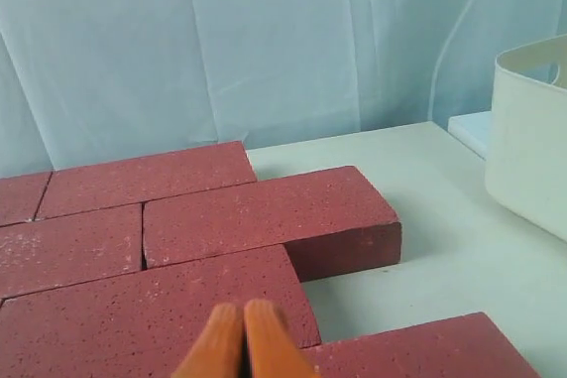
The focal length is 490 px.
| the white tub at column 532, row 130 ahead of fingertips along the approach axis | 0.327 metres |
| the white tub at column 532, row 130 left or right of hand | right |
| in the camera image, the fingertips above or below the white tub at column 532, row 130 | below |
